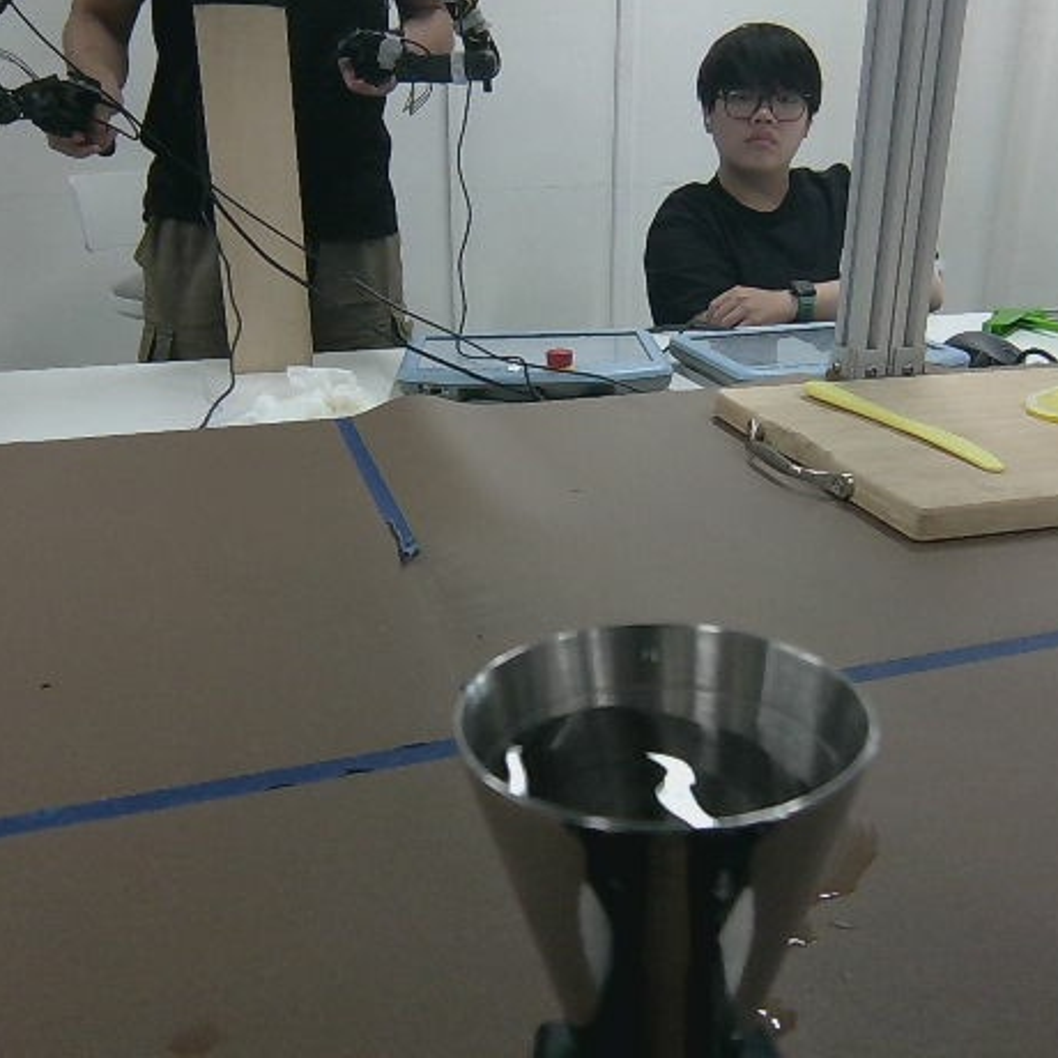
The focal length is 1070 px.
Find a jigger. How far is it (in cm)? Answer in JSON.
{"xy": [665, 771], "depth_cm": 17.4}
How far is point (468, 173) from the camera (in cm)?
251.7
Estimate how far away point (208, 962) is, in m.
0.258
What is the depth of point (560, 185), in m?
2.603
